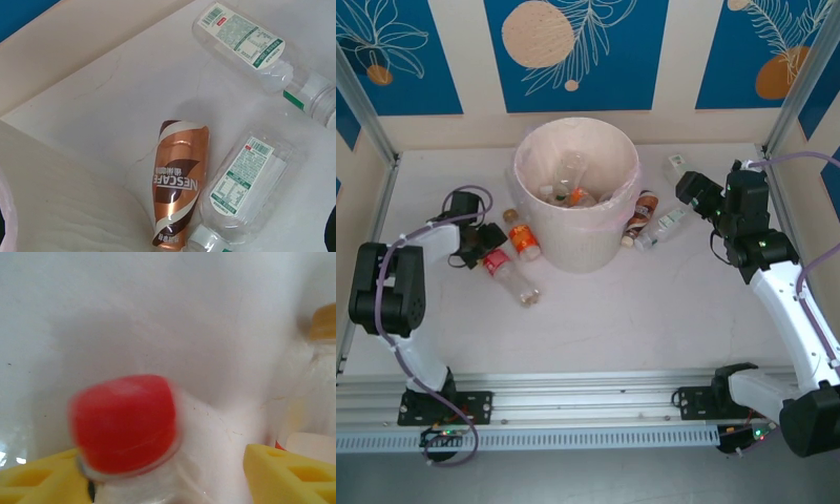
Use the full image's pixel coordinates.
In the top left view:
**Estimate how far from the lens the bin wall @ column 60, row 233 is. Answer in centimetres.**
25.2 cm

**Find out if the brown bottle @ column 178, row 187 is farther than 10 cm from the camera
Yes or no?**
yes

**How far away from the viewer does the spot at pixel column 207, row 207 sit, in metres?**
0.325 m

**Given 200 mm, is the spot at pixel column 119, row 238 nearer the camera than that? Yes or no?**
no

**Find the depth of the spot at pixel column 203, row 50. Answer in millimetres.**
475 mm

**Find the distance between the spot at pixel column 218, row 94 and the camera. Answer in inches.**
17.0 in

